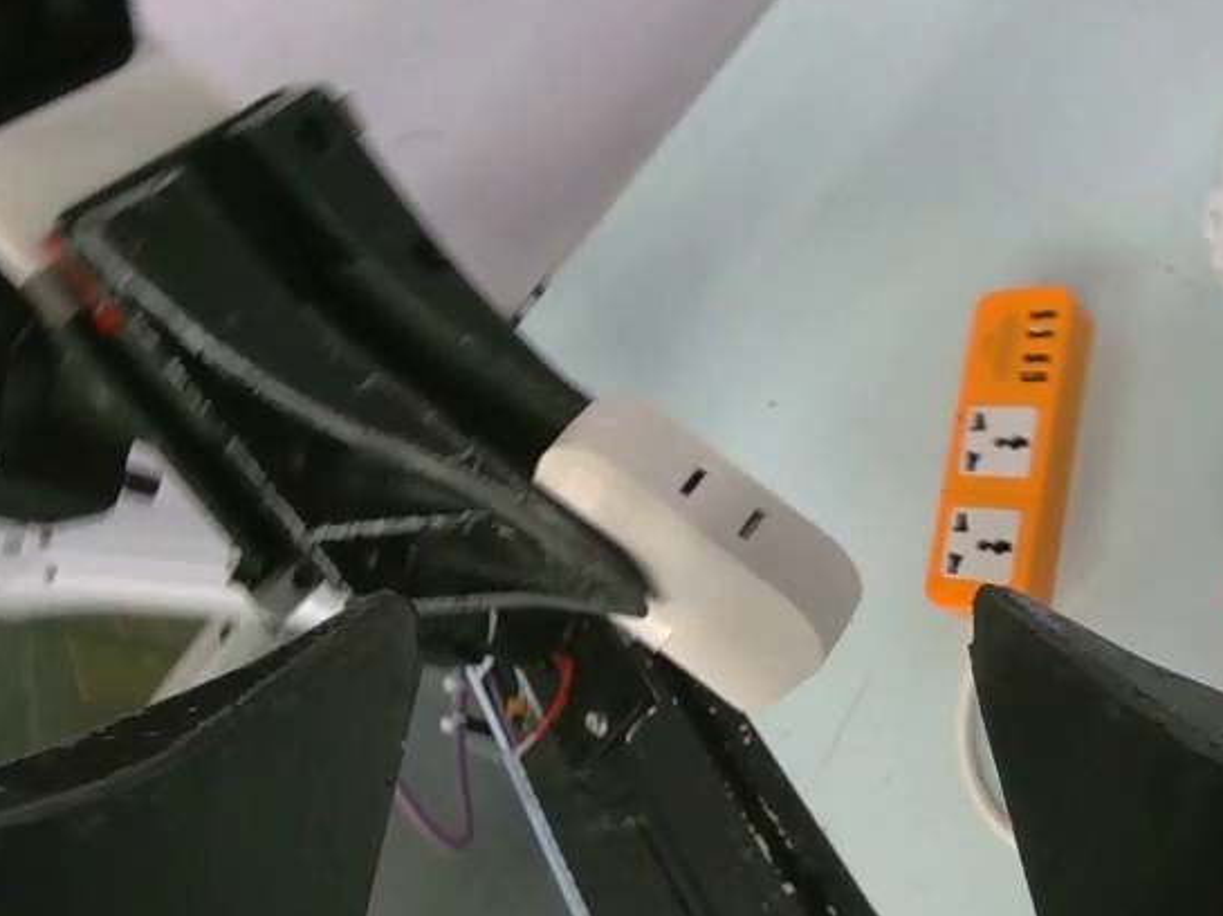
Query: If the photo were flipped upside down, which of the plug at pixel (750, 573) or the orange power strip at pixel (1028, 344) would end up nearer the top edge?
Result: The plug
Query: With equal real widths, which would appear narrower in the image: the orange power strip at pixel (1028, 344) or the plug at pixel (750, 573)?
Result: The orange power strip
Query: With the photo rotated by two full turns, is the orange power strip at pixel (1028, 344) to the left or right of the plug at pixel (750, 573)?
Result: Right
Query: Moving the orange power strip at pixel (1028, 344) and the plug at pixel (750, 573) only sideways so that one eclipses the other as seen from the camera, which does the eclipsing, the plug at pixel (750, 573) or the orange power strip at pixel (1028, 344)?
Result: The plug
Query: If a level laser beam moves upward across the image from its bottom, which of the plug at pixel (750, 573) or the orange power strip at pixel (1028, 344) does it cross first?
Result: The plug
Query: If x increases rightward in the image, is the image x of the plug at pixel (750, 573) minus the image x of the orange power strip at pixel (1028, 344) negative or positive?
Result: Negative
